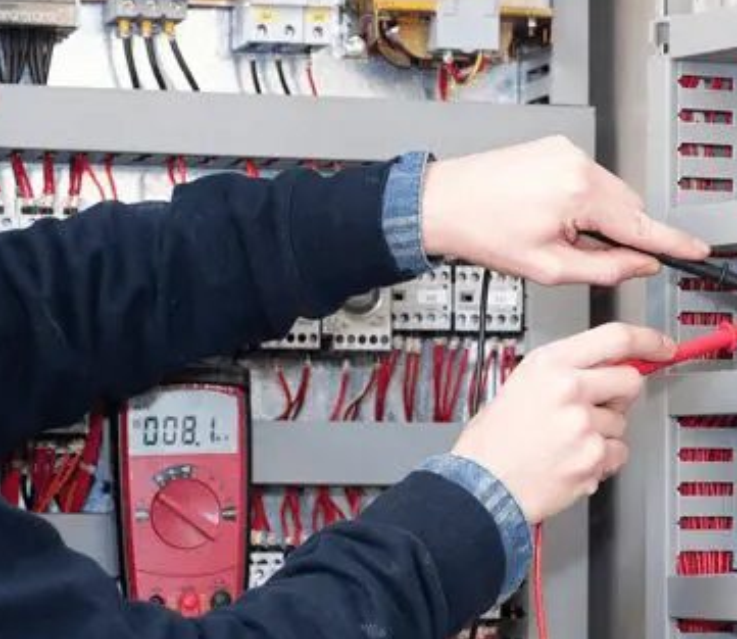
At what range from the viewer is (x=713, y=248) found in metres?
2.05

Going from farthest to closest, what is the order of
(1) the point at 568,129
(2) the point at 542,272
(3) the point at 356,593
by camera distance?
(1) the point at 568,129 > (2) the point at 542,272 > (3) the point at 356,593

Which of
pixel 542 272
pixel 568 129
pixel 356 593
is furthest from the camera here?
pixel 568 129

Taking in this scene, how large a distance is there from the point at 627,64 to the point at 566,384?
0.80 metres

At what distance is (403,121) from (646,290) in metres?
0.34

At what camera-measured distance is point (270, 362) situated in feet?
8.01

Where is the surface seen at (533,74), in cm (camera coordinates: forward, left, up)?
(251, -20, 30)

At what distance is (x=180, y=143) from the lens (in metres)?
2.27

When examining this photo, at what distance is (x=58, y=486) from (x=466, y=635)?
51cm

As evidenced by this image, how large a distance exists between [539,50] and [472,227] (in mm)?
549

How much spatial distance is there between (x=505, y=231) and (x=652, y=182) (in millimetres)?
235

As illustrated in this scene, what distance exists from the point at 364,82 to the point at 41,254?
22.1 inches

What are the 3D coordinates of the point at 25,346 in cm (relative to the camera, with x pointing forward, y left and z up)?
(209, 35, -3)

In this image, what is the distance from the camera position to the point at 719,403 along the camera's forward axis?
2.05 m

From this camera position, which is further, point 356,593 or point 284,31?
point 284,31

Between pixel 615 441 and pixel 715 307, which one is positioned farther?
pixel 715 307

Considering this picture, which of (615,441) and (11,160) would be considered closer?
(615,441)

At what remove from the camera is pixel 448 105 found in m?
2.32

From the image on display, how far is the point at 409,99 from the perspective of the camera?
8.19 feet

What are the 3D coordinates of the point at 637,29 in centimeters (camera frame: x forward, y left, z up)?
(243, -32, 34)

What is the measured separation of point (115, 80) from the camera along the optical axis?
2463 mm

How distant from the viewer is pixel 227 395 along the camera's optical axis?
2257mm

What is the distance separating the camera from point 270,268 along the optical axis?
2076 millimetres
